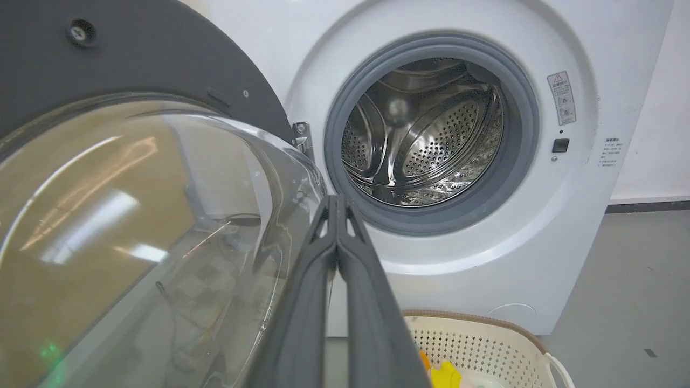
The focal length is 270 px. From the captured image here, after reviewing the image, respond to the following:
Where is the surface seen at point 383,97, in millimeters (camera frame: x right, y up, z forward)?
(114, 257, 754)

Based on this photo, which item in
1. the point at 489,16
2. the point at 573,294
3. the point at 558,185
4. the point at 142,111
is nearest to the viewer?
the point at 142,111

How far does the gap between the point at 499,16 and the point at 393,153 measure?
1.658 feet

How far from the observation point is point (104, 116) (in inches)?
6.33

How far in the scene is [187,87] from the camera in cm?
21.4

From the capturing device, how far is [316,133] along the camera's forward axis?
0.428 metres

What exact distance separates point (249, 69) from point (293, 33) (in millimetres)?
117

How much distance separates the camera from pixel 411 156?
2.682ft

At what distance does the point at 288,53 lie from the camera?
364mm

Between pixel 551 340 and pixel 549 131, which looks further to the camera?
pixel 551 340

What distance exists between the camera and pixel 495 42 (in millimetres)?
349

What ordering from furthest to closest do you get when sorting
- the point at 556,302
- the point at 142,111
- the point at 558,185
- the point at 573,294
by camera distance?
the point at 573,294 → the point at 556,302 → the point at 558,185 → the point at 142,111

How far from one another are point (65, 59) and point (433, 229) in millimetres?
503

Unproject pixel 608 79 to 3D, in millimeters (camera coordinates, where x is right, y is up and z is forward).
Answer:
(360, 147, 339)

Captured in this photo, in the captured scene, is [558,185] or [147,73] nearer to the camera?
[147,73]

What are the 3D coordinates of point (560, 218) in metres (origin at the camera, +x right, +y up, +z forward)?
(0.370, -0.054, 0.439)

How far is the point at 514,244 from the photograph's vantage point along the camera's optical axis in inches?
18.71

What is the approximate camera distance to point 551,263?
48.3cm

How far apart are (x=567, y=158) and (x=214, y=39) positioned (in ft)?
1.681

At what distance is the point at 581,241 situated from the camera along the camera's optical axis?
45.7 centimetres

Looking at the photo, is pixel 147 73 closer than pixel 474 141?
Yes

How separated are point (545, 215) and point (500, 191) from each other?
0.310 ft

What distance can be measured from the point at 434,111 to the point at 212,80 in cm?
64.4
